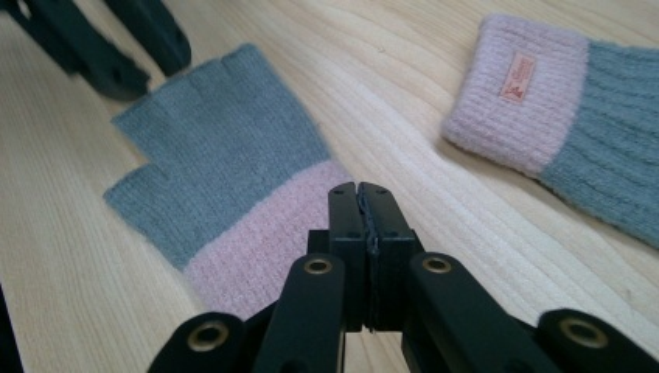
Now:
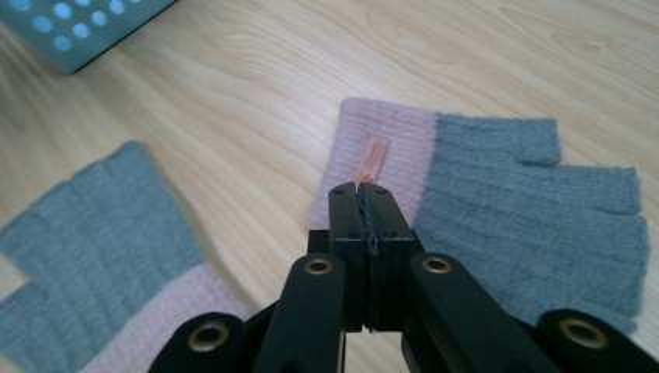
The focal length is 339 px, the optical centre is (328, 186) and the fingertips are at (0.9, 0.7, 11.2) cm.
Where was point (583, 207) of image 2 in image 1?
out of view
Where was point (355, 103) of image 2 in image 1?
[500, 18]
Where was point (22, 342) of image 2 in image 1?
[147, 213]
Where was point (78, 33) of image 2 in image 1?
out of view
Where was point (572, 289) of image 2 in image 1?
out of view
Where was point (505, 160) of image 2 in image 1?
out of view
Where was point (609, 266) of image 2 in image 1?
out of view
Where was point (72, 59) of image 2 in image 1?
out of view
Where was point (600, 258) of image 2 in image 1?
out of view
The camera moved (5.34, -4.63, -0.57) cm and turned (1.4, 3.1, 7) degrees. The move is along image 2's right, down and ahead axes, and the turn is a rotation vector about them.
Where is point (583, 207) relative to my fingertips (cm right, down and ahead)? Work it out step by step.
Same point in image 1: out of view, so can't triangulate
Depth by eye: about 16.3 cm
Right of the camera = (x - centre x) * depth / focal length = (583 - 328) * 16.3 / 339 = 12.3 cm
Down from the camera = (y - centre y) * depth / focal length = (207 - 186) * 16.3 / 339 = 1.0 cm
Offset = (right, down, depth) - fingertips = (12.3, 1.0, 16.3) - (0.9, 0.7, 11.2) = (11.4, 0.3, 5.1) cm
Between the fingers? no
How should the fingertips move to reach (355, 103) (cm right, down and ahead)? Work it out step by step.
Same point in image 1: (500, 18)
Lens distortion: small
Without the rotation = (500, 18) rotated by (-1.4, -3.1, -7) degrees = (455, 14)
Disparity in x = 455 - 355 = 100 px
Pixels from centre = 455 - 328 = 127 px
Depth = (focal length * move right - pixels from centre * move ahead) / disparity = (339 * 5.34 - 127 * (-0.57)) / 100 = (1810.26 - (-72.39)) / 100 = 1882.65 / 100 = 18.8 cm
Right of the camera = (x - centre x) * depth / focal length = (355 - 328) * 18.8 / 339 = 1.5 cm
Down from the camera = (y - centre y) * depth / focal length = (103 - 186) * 18.8 / 339 = -4.6 cm
Offset = (right, down, depth) - fingertips = (1.5, -4.6, 18.8) - (0.9, 0.7, 11.2) = (0.6, -5.3, 7.6) cm
Between the fingers? no
